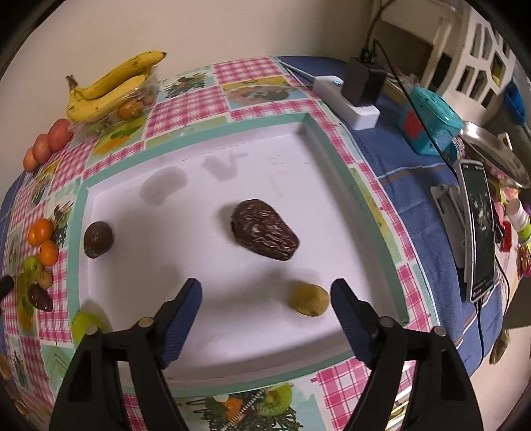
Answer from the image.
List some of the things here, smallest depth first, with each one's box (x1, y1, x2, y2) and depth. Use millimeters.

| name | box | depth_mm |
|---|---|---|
| yellow round potato | [289, 283, 330, 317] | 133 |
| brown wrinkled eggplant | [231, 199, 299, 261] | 142 |
| dark brown avocado | [84, 221, 114, 259] | 146 |
| black power adapter | [341, 58, 387, 106] | 177 |
| white tray | [79, 123, 398, 395] | 182 |
| white power strip | [313, 76, 380, 130] | 238 |

